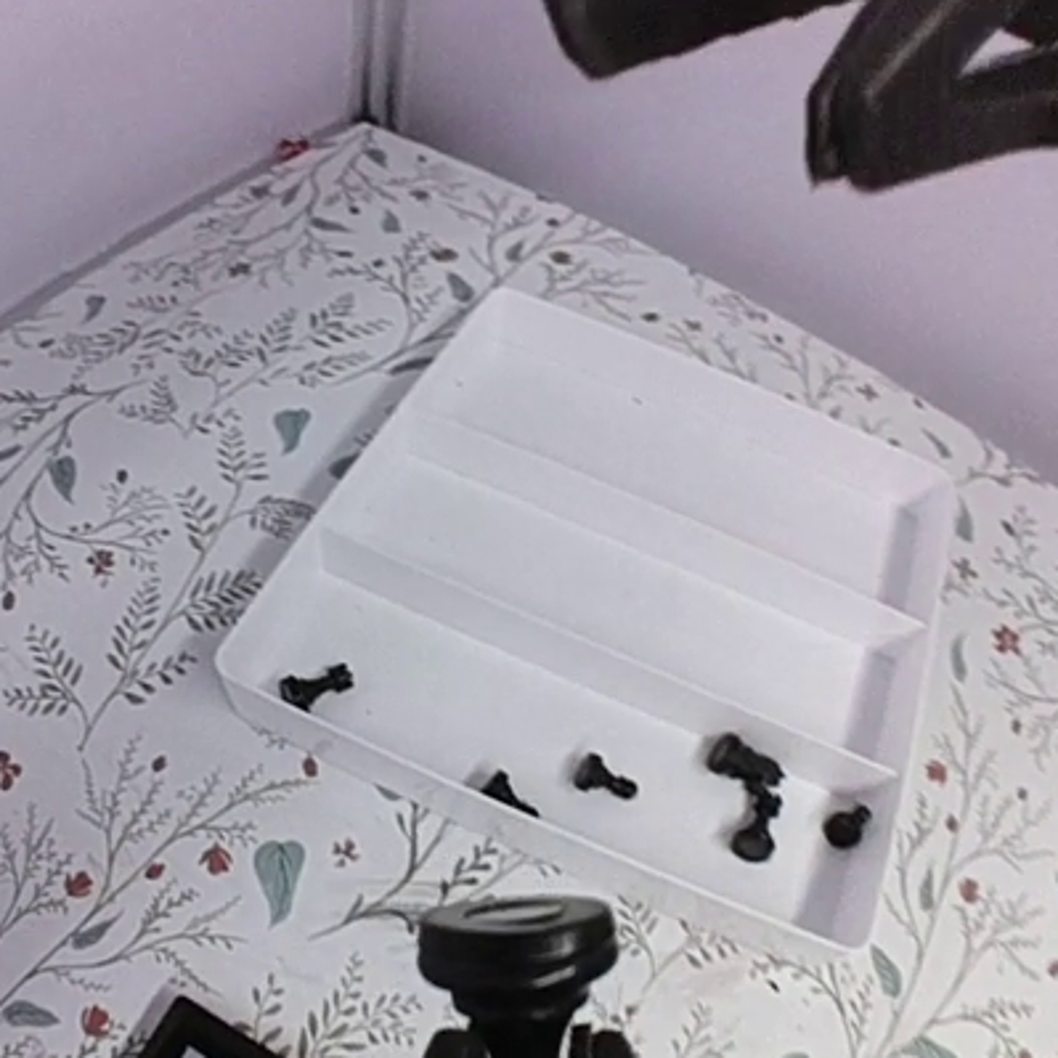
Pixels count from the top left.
Could you tell me the width of the white tray?
0.270 m
If you measured straight from the white tray seen at <619, 552> to the black chessman seen at <300, 693> with a ruler, what would you get?
0.162 m
The black chessman seen at <300, 693> vs the white tray, which is nearer the lens?
the black chessman
